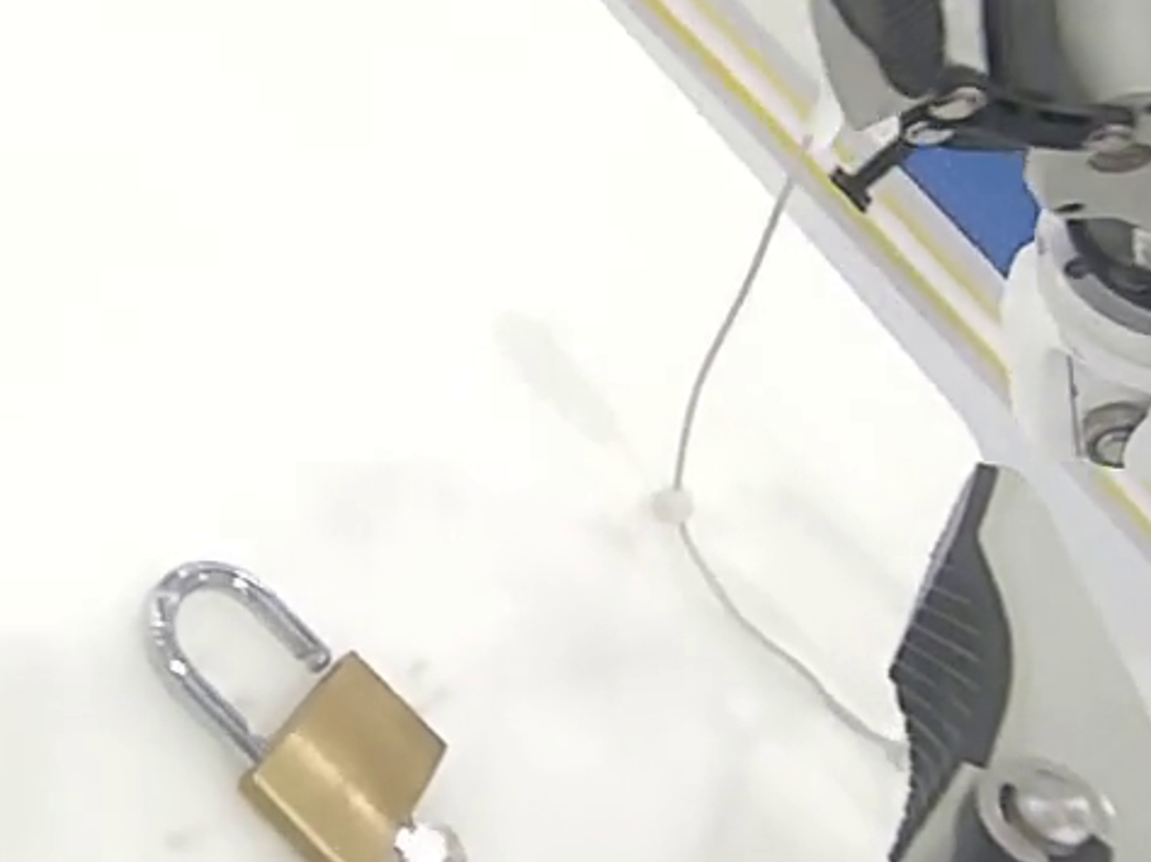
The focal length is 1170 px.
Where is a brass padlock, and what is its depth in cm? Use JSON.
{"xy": [338, 783], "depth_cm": 25.5}
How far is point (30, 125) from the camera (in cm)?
32.2
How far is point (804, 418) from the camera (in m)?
0.55
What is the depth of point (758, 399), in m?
0.53
